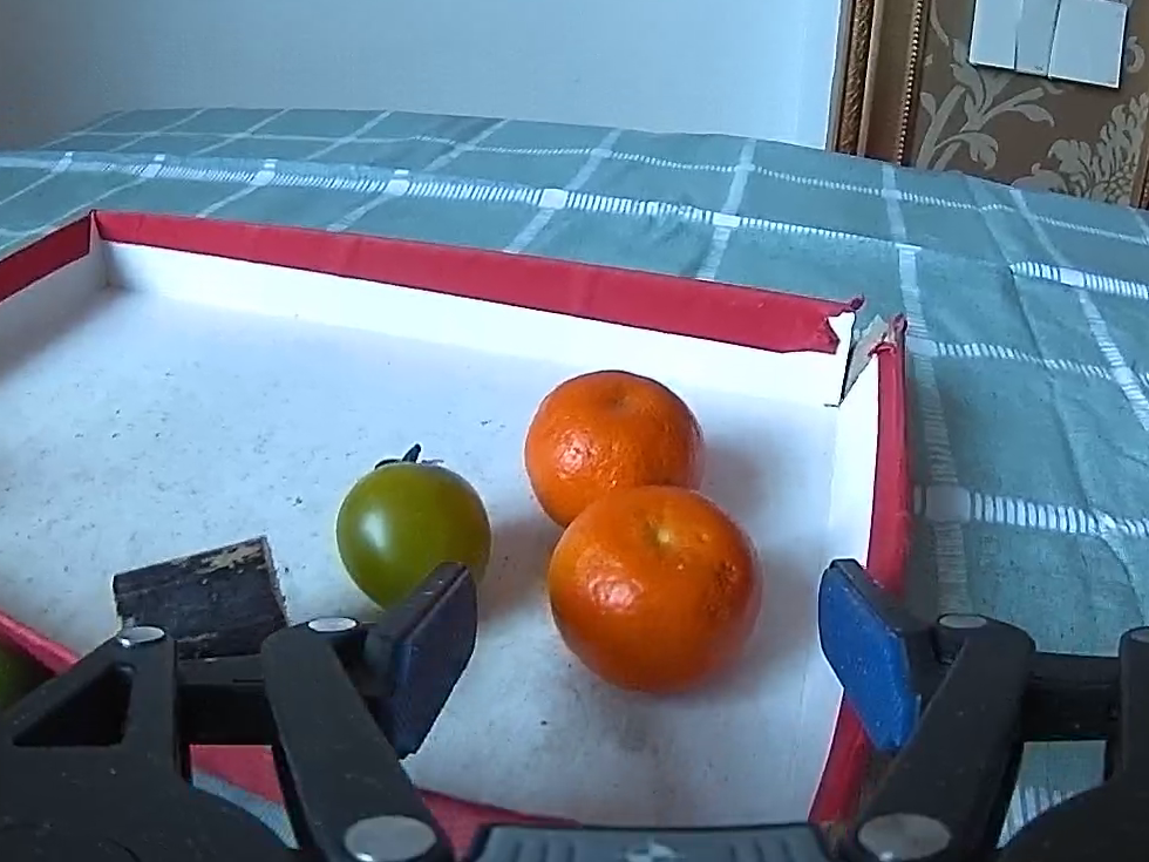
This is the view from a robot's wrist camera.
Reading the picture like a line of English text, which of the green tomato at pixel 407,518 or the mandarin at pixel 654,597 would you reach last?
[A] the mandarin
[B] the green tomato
A
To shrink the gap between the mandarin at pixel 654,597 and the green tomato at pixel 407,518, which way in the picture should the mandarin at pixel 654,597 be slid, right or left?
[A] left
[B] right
A
